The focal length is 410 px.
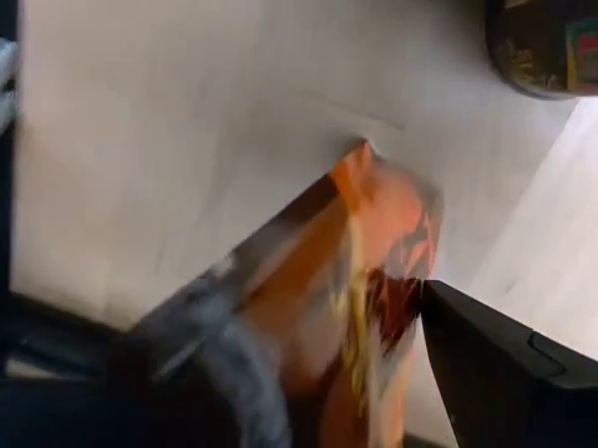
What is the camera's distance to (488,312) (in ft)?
0.269

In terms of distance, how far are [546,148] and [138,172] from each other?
146mm

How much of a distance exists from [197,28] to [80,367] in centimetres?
14.9

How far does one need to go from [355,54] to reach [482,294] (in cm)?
10.1

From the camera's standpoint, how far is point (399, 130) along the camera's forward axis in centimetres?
13.6

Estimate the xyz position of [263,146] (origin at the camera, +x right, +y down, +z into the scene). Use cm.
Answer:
(-1.3, -2.8, 14.5)

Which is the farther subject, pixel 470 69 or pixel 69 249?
pixel 69 249

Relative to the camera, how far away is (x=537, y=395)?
0.186 feet

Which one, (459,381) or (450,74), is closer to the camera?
(459,381)

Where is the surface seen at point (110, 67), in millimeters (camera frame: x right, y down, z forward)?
(-66, -55, 142)

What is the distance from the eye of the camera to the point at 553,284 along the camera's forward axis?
14.9cm

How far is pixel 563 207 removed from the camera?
13.8 centimetres

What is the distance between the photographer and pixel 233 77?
5.41 inches

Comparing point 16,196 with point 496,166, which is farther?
point 16,196

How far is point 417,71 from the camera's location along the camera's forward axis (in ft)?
0.422

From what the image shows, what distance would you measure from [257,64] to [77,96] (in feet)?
0.224

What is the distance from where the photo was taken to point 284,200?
151 mm
